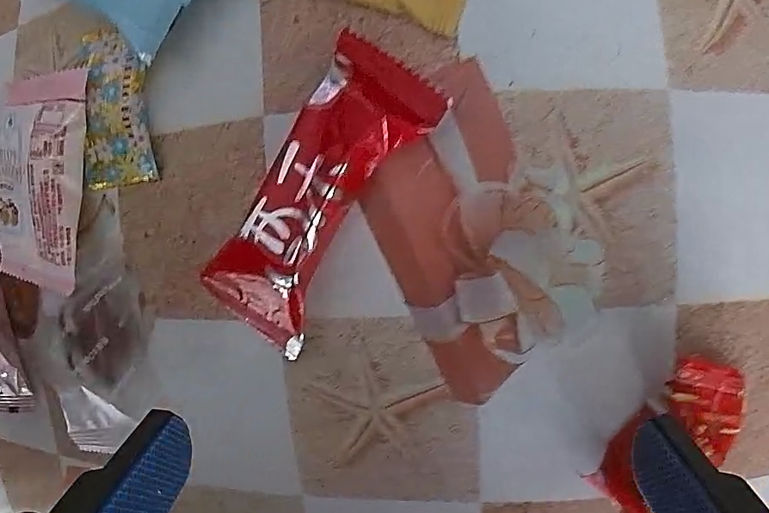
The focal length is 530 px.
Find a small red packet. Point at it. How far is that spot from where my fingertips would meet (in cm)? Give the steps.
Where the fingertips would meet: pixel (412, 408), depth ≈ 12.9 cm
Small red packet: pixel (371, 107), depth ≈ 16.3 cm
Ahead = object depth − fingertip depth = 16.3 − 12.9 = 3.4 cm
Right of the fingertips ≈ -1.3 cm
Down from the fingertips ≈ -8.5 cm
Distance = √(ahead² + right² + down²) = √(3.4² + (-1.3)² + (-8.5)²) = 9.2 cm
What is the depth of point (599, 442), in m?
0.177
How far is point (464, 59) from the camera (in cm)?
16.8
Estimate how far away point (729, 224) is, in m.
0.160
